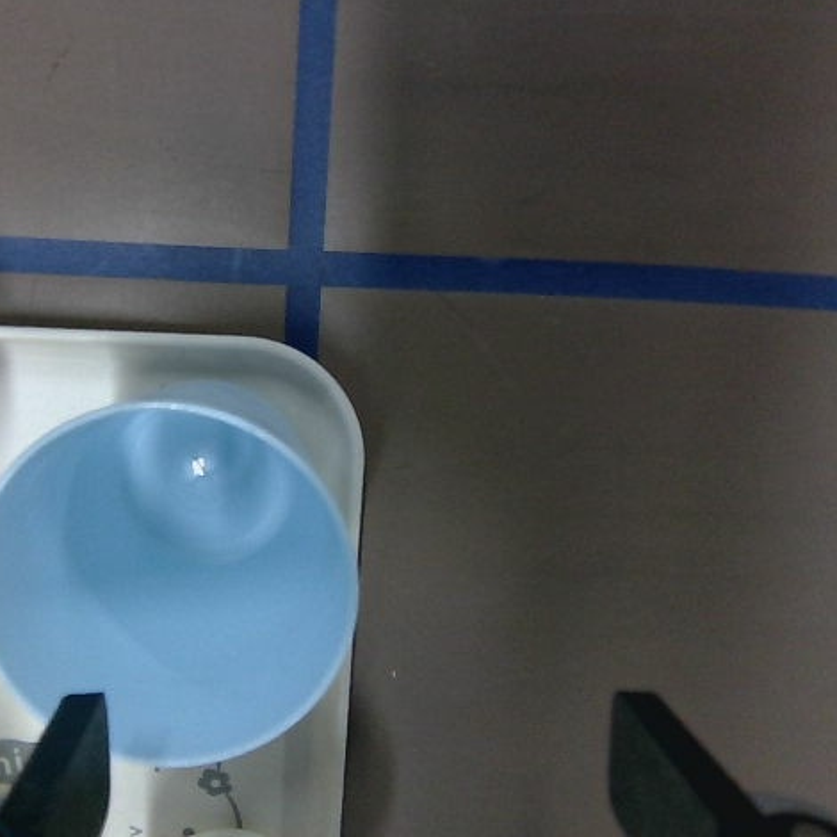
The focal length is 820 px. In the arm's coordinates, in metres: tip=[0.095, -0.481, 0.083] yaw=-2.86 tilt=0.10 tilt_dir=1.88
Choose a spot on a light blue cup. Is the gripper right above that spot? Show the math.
Light blue cup: pixel (166, 556)
Spot straight below the gripper: (345, 555)
Offset right in the picture ≈ -0.050 m
Offset up in the picture ≈ 0.004 m
Picture right, in the arm's axes = (cos(yaw), sin(yaw)) = (cos(-2.86), sin(-2.86)) = (-0.961, -0.278)
Picture up, in the arm's axes = (-sin(yaw), cos(yaw)) = (0.278, -0.961)
Move = offset right · picture right + offset up · picture up = -0.050 · (-0.961, -0.278) + 0.004 · (0.278, -0.961) = (0.049, 0.010) m
New position = tip + move = (0.095, -0.481) + (0.049, 0.010) = (0.144, -0.471) m
Distance to move = √(0.049² + 0.010²) = 0.050 m
Lined up (within 0.02 m)? 0.050 ≥ 0.02, so no
